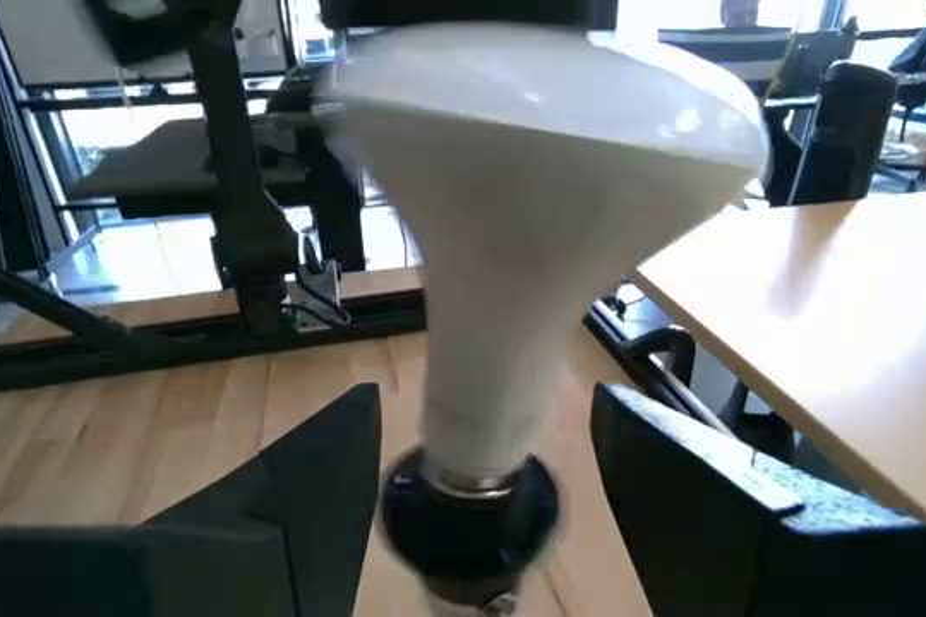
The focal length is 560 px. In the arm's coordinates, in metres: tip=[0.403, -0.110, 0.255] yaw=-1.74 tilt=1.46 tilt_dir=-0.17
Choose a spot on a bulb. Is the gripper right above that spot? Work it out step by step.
Bulb: at (556, 148)
Spot straight below the gripper: (489, 535)
Error right in the picture ≈ 0.008 m
Error up in the picture ≈ -0.001 m
Picture right, in the arm's axes = (cos(yaw), sin(yaw)) = (cos(-1.74), sin(-1.74)) = (-0.168, -0.986)
Picture up, in the arm's axes = (-sin(yaw), cos(yaw)) = (0.986, -0.168)
Move = error right * picture right + error up * picture up = 0.008 * (-0.168, -0.986) + (-0.001) * (0.986, -0.168) = (-0.002, -0.008) m
Target = tip + move = (0.403, -0.110) + (-0.002, -0.008) = (0.401, -0.118) m
Length of the move = sqrt((-0.002)^2 + (-0.008)^2) = 0.008 m
Lined up (within 0.02 m)? 0.008 < 0.02, so yes
